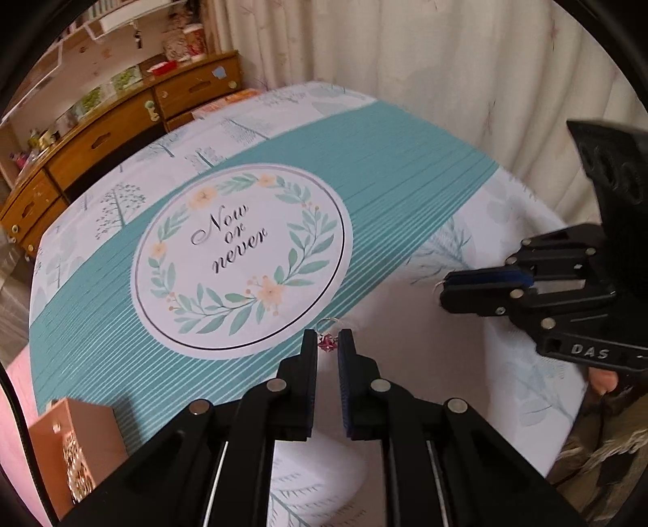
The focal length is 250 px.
**Question:** What's the distance to the surface at (x=150, y=410) from the camera position, in cm?
**Answer:** 12.4 cm

**Question:** i need the depth for the surface at (x=384, y=249)
Give it in cm.
**Answer:** 18.9 cm

**Question:** Estimate the camera's range to the surface at (x=295, y=380). Give it in cm.
**Answer:** 8.4 cm

**Question:** How far away does the surface at (x=342, y=449) sit from the point where this was shot, in cm?
**Answer:** 11.8 cm

**Question:** Can you tell me whether the surface at (x=277, y=122) or the surface at (x=124, y=206) is closer to the camera?
**Answer:** the surface at (x=124, y=206)

